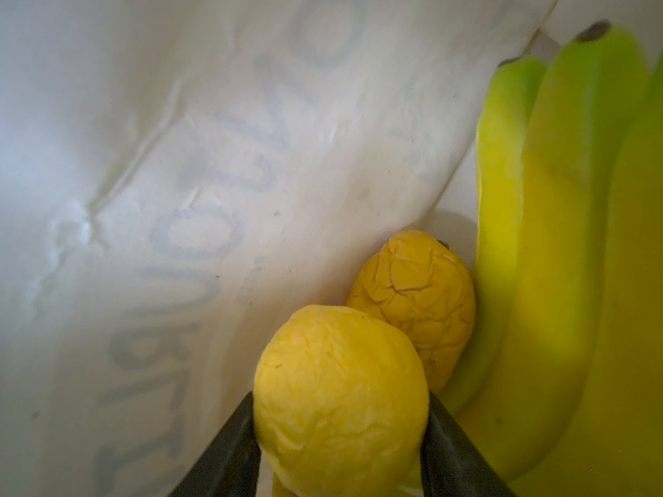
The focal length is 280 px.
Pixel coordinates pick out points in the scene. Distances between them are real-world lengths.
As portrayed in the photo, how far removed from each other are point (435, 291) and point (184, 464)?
11.0 cm

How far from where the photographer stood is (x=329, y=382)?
0.07 m

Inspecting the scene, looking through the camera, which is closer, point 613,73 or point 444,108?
point 613,73

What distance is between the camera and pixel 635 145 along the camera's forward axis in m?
0.06

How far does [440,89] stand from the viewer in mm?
95

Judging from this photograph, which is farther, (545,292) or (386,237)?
(386,237)

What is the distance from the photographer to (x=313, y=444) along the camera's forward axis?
69 millimetres

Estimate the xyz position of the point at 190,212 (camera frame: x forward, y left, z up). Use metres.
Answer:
(0.073, 0.035, 0.009)

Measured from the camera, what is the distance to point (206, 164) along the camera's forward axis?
6.8 cm

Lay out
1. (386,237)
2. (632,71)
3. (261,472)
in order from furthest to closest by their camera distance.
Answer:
(386,237), (261,472), (632,71)

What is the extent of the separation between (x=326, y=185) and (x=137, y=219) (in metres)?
0.05

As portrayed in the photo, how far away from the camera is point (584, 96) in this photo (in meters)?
0.07

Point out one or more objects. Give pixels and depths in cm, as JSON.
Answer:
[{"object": "bag", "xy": [142, 171], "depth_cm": 6.0}, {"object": "lemon", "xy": [333, 367], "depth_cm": 7.2}, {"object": "wrinkled orange-yellow fruit", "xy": [416, 302], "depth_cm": 9.7}, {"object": "bananas", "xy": [569, 215], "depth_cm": 7.6}]

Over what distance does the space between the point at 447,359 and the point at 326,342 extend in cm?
5.2

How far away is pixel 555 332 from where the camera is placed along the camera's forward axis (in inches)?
3.16

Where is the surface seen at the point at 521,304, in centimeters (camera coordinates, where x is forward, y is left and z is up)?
(9.1, -6.2, -1.7)

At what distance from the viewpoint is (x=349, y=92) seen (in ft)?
0.26

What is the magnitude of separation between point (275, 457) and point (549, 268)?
0.09 meters
